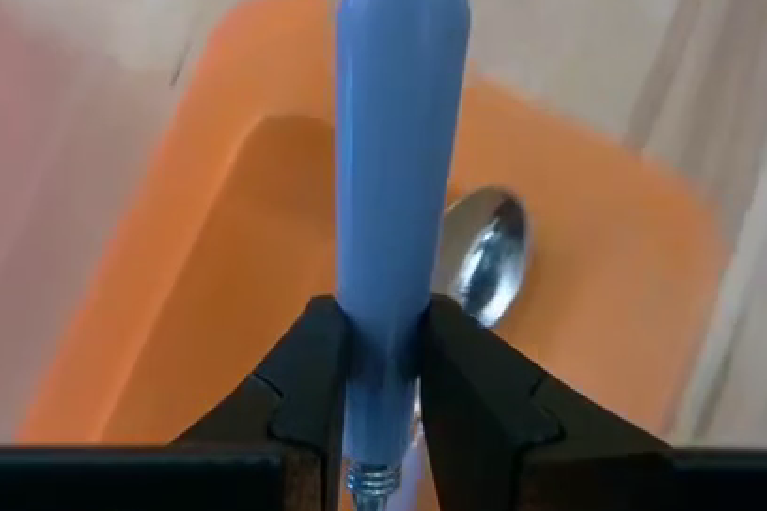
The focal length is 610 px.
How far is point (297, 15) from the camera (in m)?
0.196
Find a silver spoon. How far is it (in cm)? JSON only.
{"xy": [484, 256], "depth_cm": 17.9}
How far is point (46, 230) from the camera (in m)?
0.183
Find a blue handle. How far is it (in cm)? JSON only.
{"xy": [405, 6], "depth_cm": 7.1}
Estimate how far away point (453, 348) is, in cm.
8.2
